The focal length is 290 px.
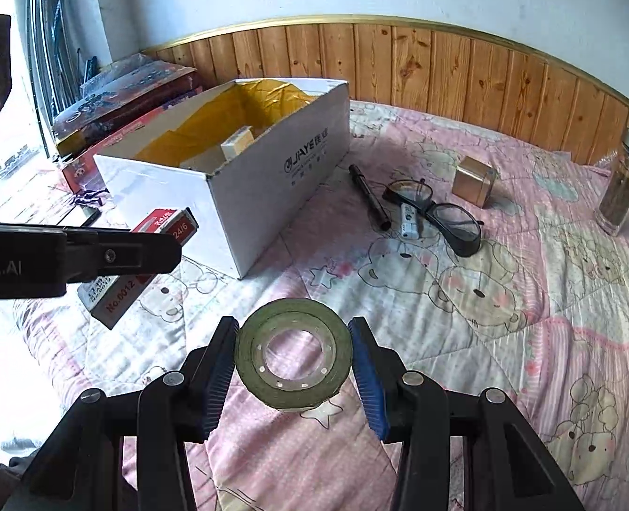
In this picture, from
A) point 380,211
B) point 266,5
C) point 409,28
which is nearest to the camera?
point 380,211

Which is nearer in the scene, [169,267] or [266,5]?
[169,267]

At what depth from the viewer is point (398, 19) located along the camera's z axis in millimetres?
465

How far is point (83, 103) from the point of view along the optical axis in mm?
605

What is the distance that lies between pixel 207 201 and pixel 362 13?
0.618 meters

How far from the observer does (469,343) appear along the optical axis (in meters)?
0.219

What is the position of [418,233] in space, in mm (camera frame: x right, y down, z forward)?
(118, -25, 314)

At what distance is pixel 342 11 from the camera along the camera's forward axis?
501 mm

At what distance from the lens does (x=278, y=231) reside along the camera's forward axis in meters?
0.322

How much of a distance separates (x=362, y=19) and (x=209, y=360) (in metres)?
0.725

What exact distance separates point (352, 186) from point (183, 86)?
61.0 cm

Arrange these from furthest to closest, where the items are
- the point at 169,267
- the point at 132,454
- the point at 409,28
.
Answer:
the point at 409,28
the point at 132,454
the point at 169,267

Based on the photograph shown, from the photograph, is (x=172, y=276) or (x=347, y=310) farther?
(x=172, y=276)

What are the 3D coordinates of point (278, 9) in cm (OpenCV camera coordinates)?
(-7.9, -63.5, 54.2)

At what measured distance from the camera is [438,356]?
0.706ft

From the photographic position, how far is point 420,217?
1.099ft

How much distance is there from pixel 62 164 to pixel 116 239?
0.616 meters

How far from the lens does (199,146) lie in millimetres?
438

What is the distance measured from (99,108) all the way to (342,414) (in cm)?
90.1

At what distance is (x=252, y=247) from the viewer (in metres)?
0.282

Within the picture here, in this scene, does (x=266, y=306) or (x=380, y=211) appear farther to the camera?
(x=380, y=211)

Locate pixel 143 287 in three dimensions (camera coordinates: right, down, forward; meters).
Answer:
(-0.078, 0.015, 0.116)

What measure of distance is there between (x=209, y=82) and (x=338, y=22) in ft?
1.569
